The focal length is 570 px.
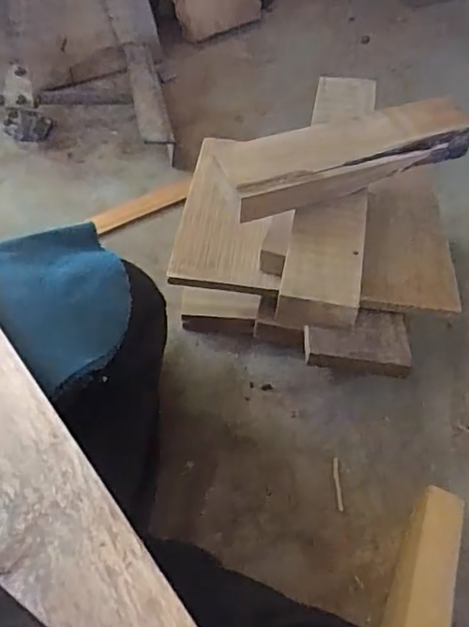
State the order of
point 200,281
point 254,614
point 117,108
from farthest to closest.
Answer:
point 117,108 > point 200,281 > point 254,614

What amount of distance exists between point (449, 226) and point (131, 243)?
0.479 metres

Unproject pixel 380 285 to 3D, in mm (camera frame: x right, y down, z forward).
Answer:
(157, -30, 607)

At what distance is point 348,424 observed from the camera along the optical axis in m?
0.661

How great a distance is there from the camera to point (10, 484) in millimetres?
348

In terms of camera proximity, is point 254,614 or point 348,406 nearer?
point 254,614

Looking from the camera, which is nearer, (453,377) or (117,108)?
(453,377)

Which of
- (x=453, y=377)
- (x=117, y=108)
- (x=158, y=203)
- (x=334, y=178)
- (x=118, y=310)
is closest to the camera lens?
(x=118, y=310)

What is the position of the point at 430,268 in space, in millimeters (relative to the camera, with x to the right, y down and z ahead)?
(222, -51, 639)

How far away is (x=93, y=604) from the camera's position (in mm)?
308

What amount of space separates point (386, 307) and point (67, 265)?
1.091 feet

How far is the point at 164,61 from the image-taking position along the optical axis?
1.050 metres

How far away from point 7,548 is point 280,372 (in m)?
0.412

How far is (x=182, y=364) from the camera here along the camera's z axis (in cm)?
70.5

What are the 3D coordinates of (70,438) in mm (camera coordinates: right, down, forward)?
(-103, 79, 367)

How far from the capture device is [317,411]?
66.8 cm

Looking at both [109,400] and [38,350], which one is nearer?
[38,350]

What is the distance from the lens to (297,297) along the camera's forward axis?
1.691ft

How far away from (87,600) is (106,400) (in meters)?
0.207

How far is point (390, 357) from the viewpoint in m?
0.586

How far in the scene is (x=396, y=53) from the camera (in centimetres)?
110.0

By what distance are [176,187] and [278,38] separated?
0.424 metres

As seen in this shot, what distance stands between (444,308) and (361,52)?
0.678m
